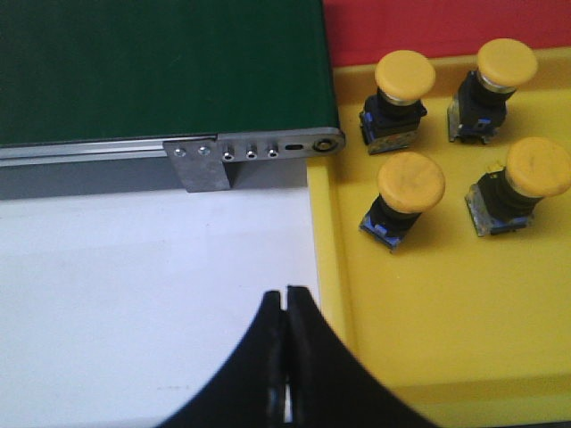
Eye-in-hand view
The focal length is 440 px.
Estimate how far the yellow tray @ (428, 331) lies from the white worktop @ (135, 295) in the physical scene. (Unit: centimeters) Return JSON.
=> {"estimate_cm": 19.8}
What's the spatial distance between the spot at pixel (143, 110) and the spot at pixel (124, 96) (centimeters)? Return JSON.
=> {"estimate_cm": 1.7}
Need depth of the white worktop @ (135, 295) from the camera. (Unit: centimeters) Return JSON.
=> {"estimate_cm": 30.4}
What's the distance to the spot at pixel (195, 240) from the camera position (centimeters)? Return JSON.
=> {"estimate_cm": 31.8}
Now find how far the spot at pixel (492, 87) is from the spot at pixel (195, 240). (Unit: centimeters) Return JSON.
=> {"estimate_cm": 22.7}
